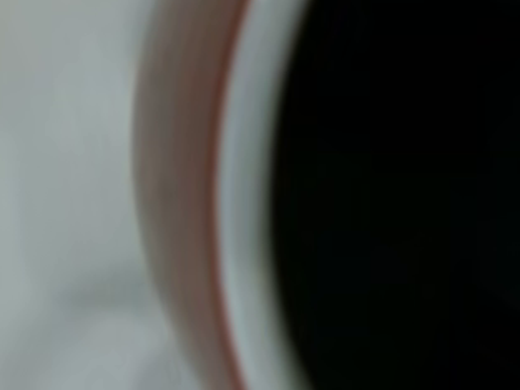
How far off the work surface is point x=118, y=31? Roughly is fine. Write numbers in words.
Zero millimetres.
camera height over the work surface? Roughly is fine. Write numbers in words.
One hundred sixty-nine millimetres.
